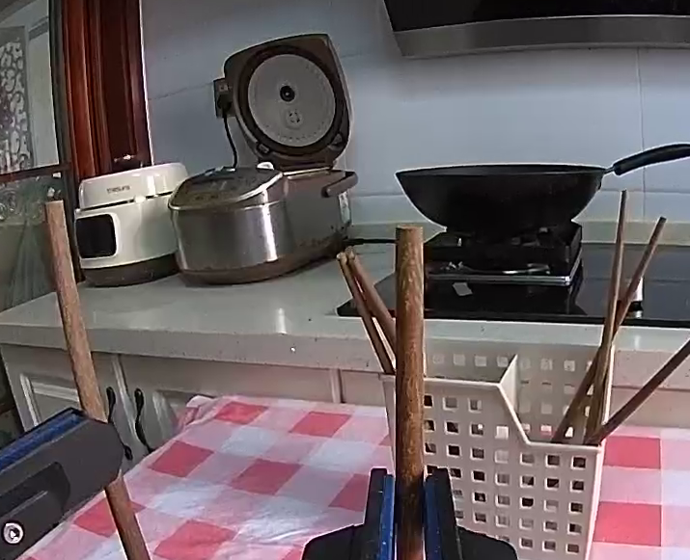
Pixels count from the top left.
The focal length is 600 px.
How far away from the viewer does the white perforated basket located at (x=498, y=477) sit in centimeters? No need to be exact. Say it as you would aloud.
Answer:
thirty-seven centimetres
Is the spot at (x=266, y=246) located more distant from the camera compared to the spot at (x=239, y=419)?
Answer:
yes
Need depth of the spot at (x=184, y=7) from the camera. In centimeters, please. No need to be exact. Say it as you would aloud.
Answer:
one hundred thirty-five centimetres
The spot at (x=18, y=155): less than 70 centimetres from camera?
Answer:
no
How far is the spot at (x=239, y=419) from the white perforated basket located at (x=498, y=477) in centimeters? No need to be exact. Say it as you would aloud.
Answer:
thirty-nine centimetres
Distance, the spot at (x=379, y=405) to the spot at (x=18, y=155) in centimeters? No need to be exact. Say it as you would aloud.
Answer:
one hundred fourteen centimetres
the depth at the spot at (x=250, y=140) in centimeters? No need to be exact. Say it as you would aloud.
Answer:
one hundred twenty-five centimetres
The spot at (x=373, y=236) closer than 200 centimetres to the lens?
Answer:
yes
